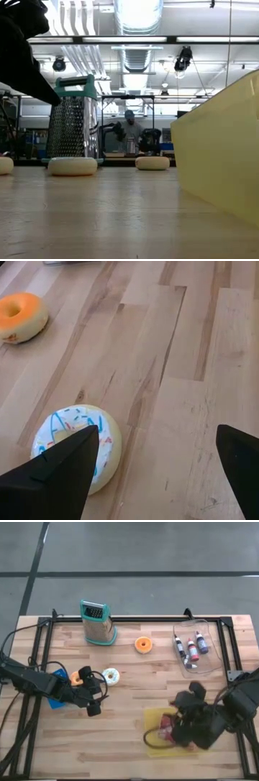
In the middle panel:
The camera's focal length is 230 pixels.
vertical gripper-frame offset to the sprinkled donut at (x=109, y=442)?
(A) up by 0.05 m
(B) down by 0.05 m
B
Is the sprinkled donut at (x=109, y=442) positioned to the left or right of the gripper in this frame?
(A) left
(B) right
A
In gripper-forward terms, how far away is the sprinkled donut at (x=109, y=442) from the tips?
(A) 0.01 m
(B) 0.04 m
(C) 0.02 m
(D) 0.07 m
D
